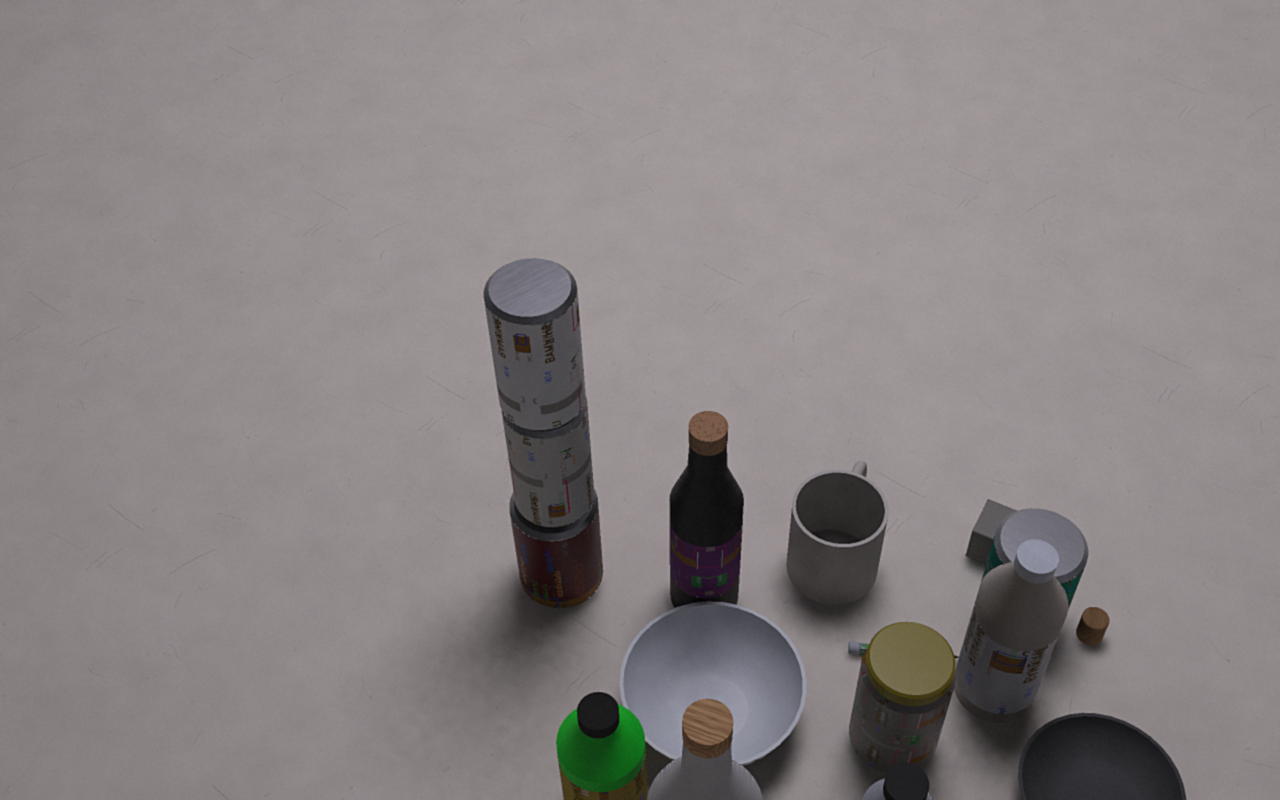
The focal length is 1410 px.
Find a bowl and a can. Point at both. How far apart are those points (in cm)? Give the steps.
Bowl: pixel (716, 668), depth: about 118.4 cm
Can: pixel (551, 470), depth: about 109.2 cm
Difference across the image: about 21.6 cm
Depth difference = 118.4 - 109.2 = 9.2 cm
Straight-line distance = sqrt(difference across the image^2 + depth difference^2) = sqrt(21.6^2 + 9.2^2) = 23.5 cm
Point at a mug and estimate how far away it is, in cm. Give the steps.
Location: (837, 521)
Edge pixels: (830, 604), (844, 470)
Apparent span = sqrt((844 - 830)^2 + (604 - 470)^2) = 135 px
Physical span: about 11.6 cm
Distance from the camera = focal length * physical span / apparent span = 1410 * 11.6 / 135 = 121.2 cm
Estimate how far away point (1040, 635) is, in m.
1.05
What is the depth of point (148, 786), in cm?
113.1
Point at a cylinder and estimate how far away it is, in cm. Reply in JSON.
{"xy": [1092, 625], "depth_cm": 117.9}
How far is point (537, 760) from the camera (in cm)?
113.8
